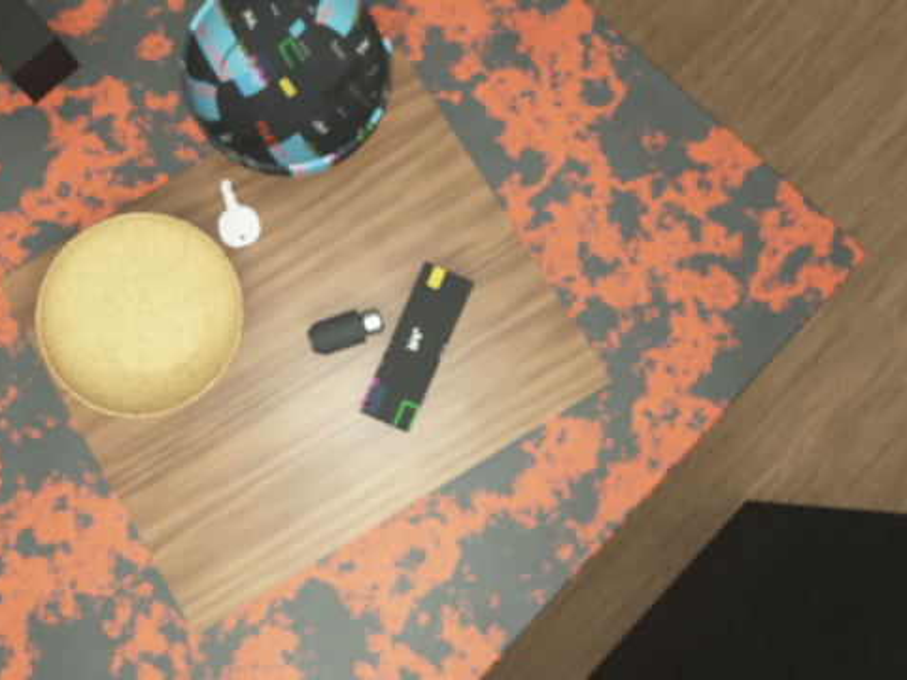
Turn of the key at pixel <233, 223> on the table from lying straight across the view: 72°
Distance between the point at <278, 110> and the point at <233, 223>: 86 mm
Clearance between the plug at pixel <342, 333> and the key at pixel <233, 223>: 72 mm
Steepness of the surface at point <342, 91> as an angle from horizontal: 31°
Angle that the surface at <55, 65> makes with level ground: 90°
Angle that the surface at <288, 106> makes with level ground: 0°
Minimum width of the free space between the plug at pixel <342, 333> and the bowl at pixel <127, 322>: 43 mm
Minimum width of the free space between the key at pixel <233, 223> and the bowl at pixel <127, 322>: 21 mm
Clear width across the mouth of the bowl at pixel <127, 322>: 130 mm
